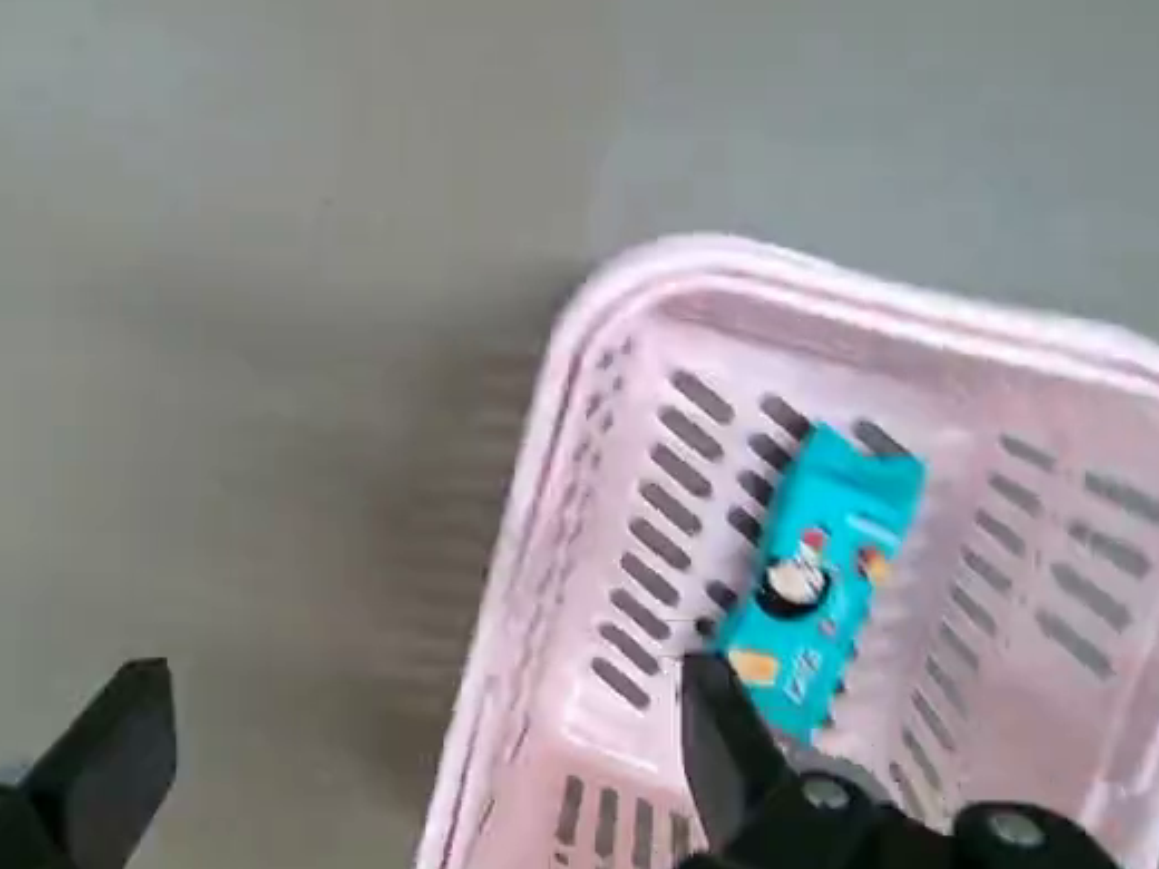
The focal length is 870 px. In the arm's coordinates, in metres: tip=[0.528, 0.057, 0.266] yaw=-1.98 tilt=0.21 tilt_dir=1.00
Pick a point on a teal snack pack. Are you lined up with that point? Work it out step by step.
Teal snack pack: pixel (843, 509)
Going straight down, the gripper lands at: (530, 509)
Error right in the picture ≈ 0.111 m
Error up in the picture ≈ -0.026 m
Picture right, in the arm's axes = (cos(yaw), sin(yaw)) = (cos(-1.98), sin(-1.98)) = (-0.398, -0.917)
Picture up, in the arm's axes = (-sin(yaw), cos(yaw)) = (0.917, -0.398)
Move = error right × picture right + error up × picture up = 0.111 × (-0.398, -0.917) + (-0.026) × (0.917, -0.398) = (-0.068, -0.091) m
Goal = tip + move = (0.528, 0.057) + (-0.068, -0.091) = (0.460, -0.034) m
Length of the move = √((-0.068)² + (-0.091)²) = 0.114 m
Lined up (within 0.02 m)? 0.114 ≥ 0.02, so no
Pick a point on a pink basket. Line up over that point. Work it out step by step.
Pink basket: pixel (1021, 671)
Going straight down, the gripper lands at: (530, 509)
Error right in the picture ≈ 0.161 m
Error up in the picture ≈ -0.067 m
Picture right, in the arm's axes = (cos(yaw), sin(yaw)) = (cos(-1.98), sin(-1.98)) = (-0.398, -0.917)
Picture up, in the arm's axes = (-sin(yaw), cos(yaw)) = (0.917, -0.398)
Move = error right × picture right + error up × picture up = 0.161 × (-0.398, -0.917) + (-0.067) × (0.917, -0.398) = (-0.126, -0.121) m
Goal = tip + move = (0.528, 0.057) + (-0.126, -0.121) = (0.402, -0.064) m
Length of the move = √((-0.126)² + (-0.121)²) = 0.175 m
Lined up already (within 0.02 m)? 0.175 ≥ 0.02, so no
